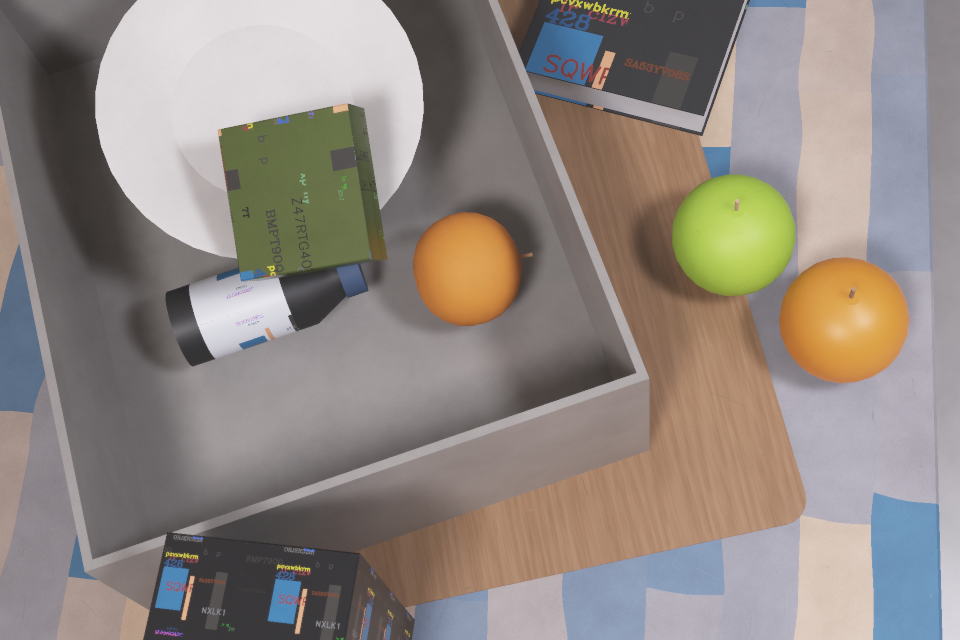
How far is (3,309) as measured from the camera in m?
0.89

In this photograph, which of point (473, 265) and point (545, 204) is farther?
point (545, 204)

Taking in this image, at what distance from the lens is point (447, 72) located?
0.92m

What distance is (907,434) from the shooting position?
79.4cm

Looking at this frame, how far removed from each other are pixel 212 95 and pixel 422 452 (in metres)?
0.27

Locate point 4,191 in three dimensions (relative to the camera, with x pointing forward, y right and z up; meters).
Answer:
(0.929, -0.321, 0.087)

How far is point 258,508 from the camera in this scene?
69.3cm

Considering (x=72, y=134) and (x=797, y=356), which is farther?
(x=72, y=134)

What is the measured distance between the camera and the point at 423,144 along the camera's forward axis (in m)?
0.90

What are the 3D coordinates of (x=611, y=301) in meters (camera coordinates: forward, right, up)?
(0.716, 0.068, 0.010)

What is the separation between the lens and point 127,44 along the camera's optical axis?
0.80 m

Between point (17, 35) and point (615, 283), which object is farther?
point (17, 35)

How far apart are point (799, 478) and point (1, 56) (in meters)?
0.54

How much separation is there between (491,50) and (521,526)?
30.5cm

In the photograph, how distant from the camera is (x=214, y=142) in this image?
812 millimetres

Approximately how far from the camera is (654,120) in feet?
2.92

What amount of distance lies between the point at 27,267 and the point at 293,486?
0.20 m
